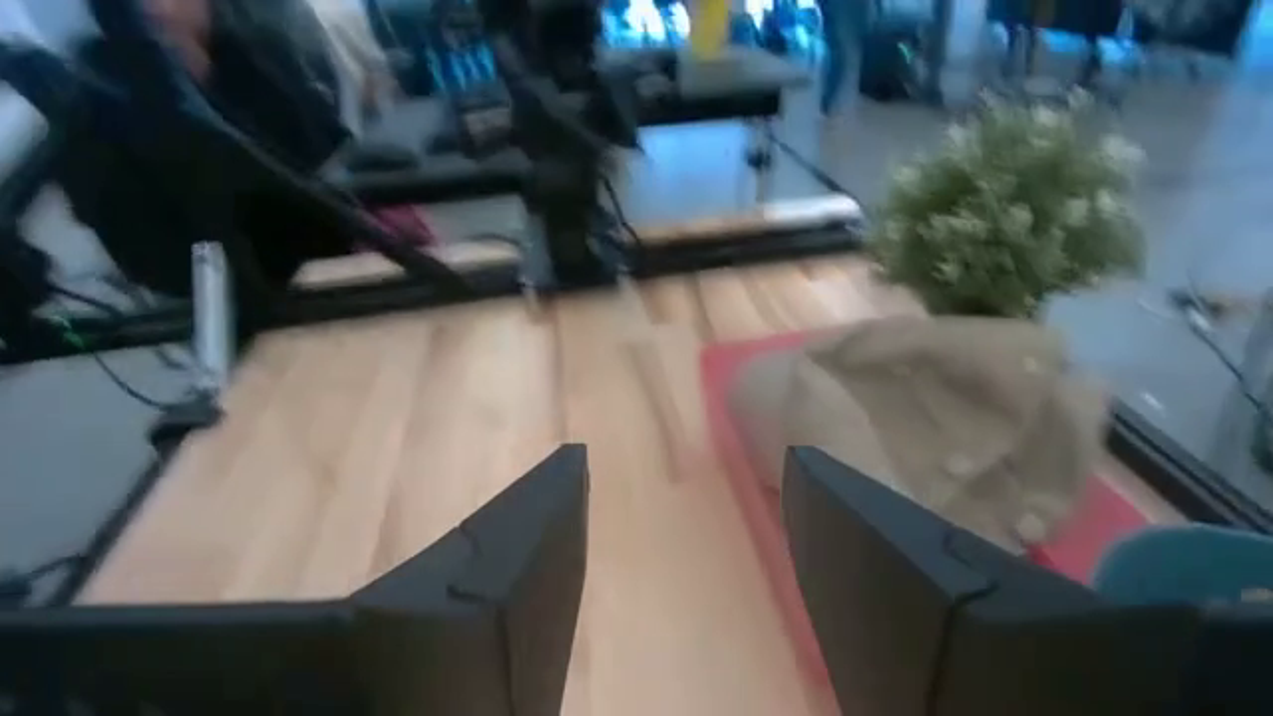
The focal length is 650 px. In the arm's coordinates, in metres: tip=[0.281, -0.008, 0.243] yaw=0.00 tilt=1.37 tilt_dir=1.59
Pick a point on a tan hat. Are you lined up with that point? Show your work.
Tan hat: pixel (935, 430)
Spot straight below the gripper: below the picture
Gap right in the picture: about 0.147 m
Gap up in the picture: about 0.207 m
Picture right, in the arm's axes = (cos(yaw), sin(yaw)) = (cos(0.00), sin(0.00)) = (1.000, 0.000)
Picture up, in the arm's axes = (-sin(yaw), cos(yaw)) = (0.000, 1.000)
Move = gap right * picture right + gap up * picture up = 0.147 * (1.000, 0.000) + 0.207 * (0.000, 1.000) = (0.147, 0.207) m
Target = tip + move = (0.281, -0.008) + (0.147, 0.207) = (0.428, 0.199) m
Distance to move = sqrt(0.147^2 + 0.207^2) = 0.254 m
Lined up (within 0.02 m)? 0.254 >= 0.02, so no
